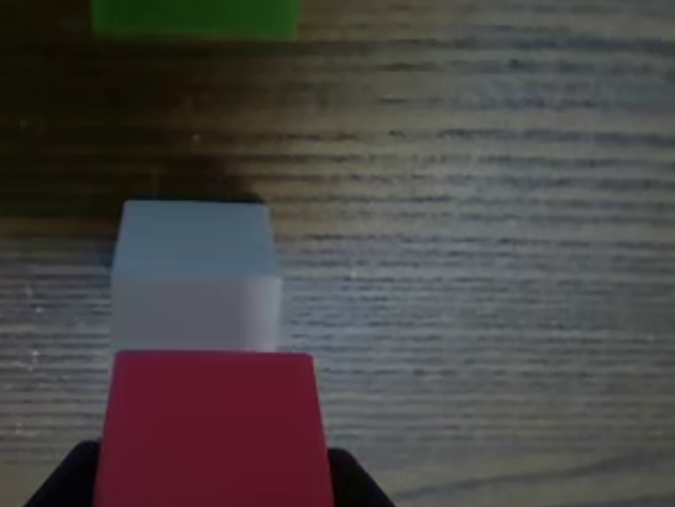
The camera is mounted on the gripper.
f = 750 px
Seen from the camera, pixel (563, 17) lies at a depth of 5.1 in.
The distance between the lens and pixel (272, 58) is 4.8 in.
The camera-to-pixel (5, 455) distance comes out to 6.0 in.
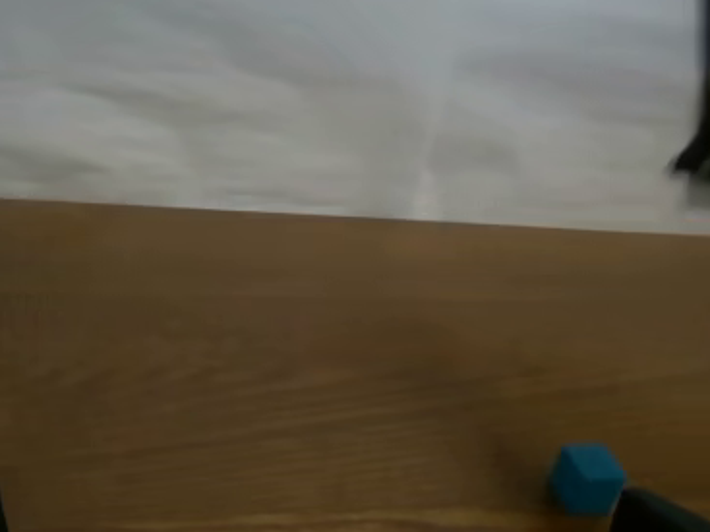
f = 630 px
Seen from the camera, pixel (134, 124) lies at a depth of 22.6 in.
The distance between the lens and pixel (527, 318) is 21.2 in.
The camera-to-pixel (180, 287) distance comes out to 19.1 in.
